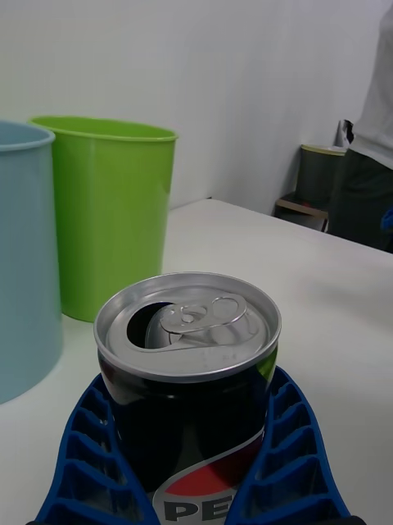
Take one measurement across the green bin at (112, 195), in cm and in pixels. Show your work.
Real size: about 26.7 cm
Edge pixels: (81, 319), (104, 119)
Apparent size = sqrt((104 - 81)^2 + (319 - 119)^2) = 201 px
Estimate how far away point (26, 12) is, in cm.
39.2
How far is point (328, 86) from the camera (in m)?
1.474
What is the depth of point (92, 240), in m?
0.346
